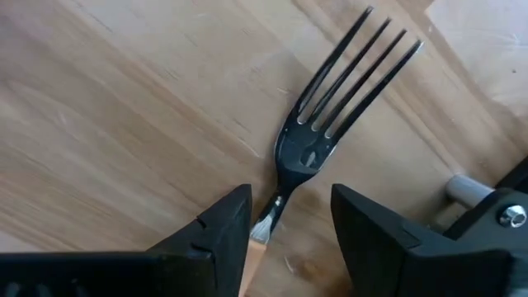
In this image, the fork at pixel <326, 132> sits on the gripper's right.
